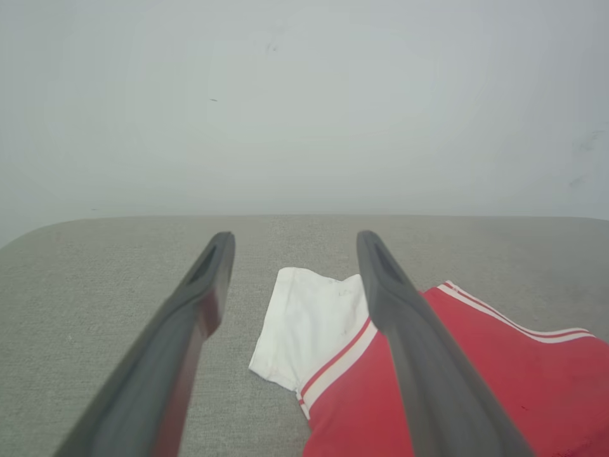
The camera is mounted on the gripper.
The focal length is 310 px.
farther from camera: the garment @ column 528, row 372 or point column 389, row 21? point column 389, row 21
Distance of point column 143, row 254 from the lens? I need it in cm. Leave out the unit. 39.3
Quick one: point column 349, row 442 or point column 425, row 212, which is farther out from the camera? point column 425, row 212
